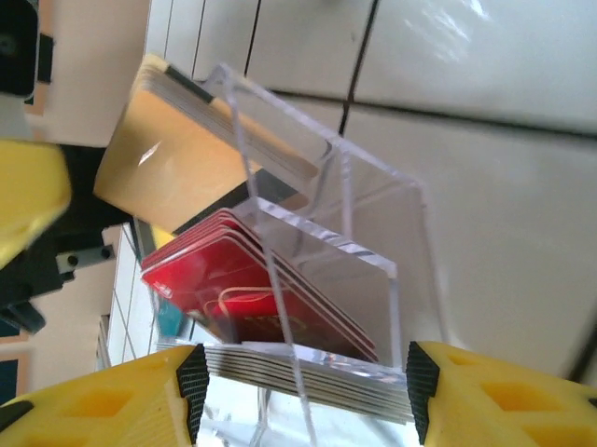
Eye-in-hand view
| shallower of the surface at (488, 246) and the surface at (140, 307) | the surface at (488, 246) |
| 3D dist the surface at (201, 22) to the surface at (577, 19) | 27.2 centimetres |
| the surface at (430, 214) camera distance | 11.2 centimetres |
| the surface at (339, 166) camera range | 14.7 centimetres |
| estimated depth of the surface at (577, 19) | 8.3 centimetres |
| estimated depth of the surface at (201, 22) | 28.7 centimetres |
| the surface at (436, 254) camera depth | 11.0 centimetres |
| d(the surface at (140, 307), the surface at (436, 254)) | 37.2 centimetres |
